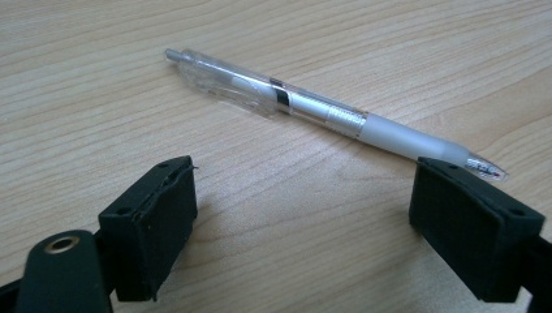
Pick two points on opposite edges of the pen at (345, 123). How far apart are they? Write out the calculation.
Physical size ~ 14.7 cm
Opposite edges: (177, 65), (504, 178)
Size in pixels = sqrt((504 - 177)**2 + (178 - 65)**2) = 346 px
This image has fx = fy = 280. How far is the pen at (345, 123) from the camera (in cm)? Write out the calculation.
Depth = focal length * physical size / size in pixels = 280 * 14.7 / 346 = 11.9 cm
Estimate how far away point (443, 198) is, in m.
0.08
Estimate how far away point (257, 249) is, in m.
0.10
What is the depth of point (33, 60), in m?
0.14
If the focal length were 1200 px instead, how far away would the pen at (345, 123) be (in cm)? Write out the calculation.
Depth = focal length * physical size / size in pixels = 1200 * 14.7 / 346 = 51.0 cm
